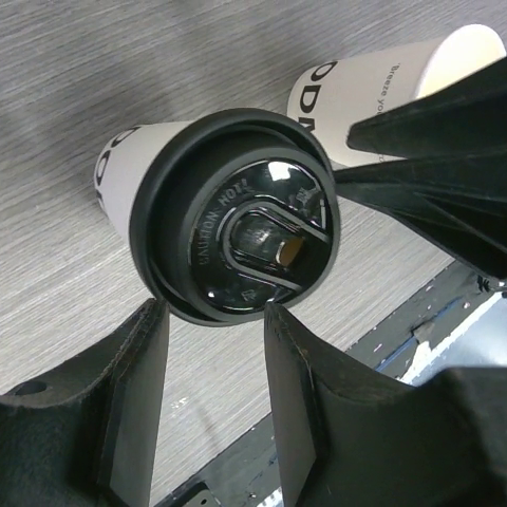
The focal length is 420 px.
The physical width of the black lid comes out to 3 in.
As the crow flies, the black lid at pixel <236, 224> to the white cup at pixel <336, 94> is 6 in.
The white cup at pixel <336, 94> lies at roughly 10 in from the camera.
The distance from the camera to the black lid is 6 in.
